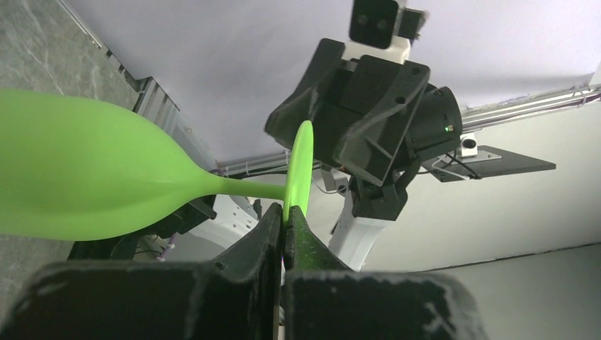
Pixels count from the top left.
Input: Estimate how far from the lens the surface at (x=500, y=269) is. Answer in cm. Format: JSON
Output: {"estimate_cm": 216.8}
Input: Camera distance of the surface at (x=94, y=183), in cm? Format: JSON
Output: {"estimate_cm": 13.3}
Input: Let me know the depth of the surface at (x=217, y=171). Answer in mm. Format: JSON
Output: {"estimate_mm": 795}
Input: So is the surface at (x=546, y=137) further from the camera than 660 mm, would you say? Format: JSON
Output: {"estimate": true}
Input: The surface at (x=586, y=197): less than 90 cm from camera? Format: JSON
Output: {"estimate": false}
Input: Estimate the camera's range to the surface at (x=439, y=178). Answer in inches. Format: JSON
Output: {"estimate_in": 24.4}
